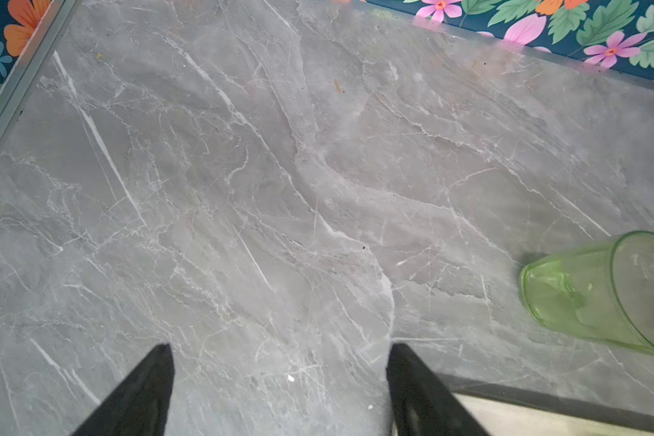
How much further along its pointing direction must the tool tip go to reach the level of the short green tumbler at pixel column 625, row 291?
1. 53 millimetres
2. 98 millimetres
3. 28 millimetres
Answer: 2
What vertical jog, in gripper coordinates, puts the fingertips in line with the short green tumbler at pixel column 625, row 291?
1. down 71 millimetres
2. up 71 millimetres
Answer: 1
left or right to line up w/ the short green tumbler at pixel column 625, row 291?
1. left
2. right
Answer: 2
